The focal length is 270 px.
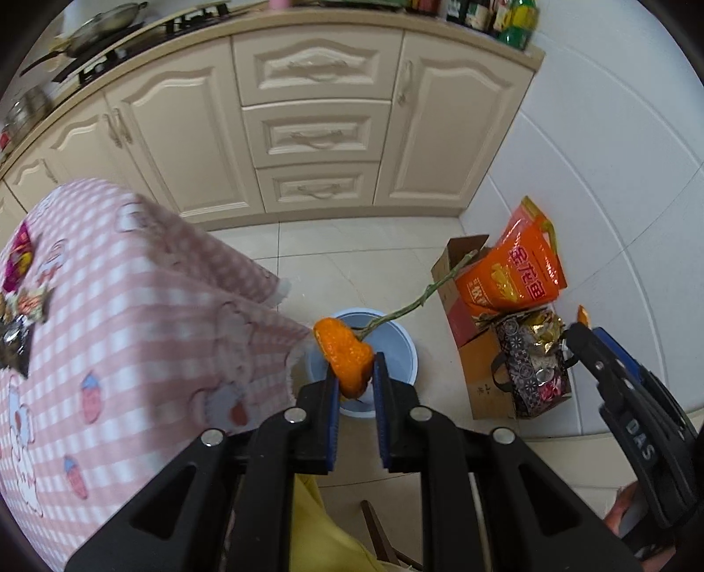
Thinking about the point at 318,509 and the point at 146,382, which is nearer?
the point at 146,382

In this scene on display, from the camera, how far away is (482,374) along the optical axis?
0.696 m

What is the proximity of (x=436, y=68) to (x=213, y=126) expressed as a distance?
24.14 inches

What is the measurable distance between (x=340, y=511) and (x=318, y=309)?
2.148 ft

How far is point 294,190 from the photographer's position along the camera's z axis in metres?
0.859

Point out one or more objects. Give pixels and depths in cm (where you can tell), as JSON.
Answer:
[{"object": "pink checked cloth", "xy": [110, 330]}, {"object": "long green twig", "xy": [417, 302]}, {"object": "blue trash bin", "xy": [404, 352], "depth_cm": 62.0}]

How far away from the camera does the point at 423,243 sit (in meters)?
1.035

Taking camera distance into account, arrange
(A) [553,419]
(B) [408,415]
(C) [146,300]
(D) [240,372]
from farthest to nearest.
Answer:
(A) [553,419]
(D) [240,372]
(C) [146,300]
(B) [408,415]

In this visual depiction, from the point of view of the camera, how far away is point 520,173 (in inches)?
26.25

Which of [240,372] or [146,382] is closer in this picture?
[146,382]

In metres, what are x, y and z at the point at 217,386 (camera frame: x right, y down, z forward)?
(-0.092, 0.062, 0.159)

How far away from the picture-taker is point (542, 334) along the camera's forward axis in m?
0.534

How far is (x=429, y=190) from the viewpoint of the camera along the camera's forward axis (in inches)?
36.86

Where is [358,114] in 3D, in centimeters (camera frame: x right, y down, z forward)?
(1.2, -48.6, 62.0)

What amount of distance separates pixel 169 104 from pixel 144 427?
771mm

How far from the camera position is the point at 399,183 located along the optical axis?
35.03 inches

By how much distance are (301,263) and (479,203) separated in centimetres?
71.7

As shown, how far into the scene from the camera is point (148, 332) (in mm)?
121
